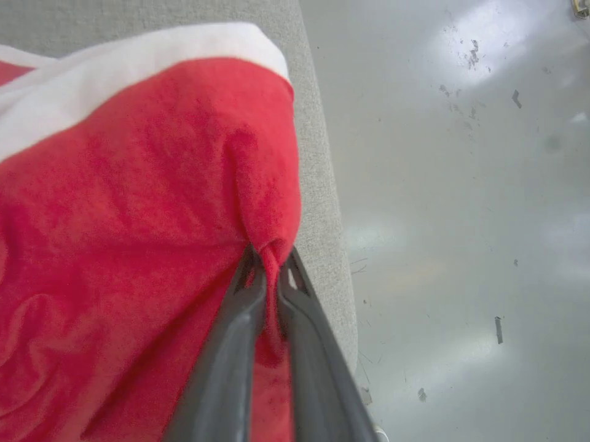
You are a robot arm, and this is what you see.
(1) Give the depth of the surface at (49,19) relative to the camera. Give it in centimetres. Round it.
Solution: 12 centimetres
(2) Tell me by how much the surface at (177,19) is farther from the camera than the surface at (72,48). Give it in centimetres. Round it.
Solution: 3 centimetres
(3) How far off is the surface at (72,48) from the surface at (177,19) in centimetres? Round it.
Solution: 6 centimetres
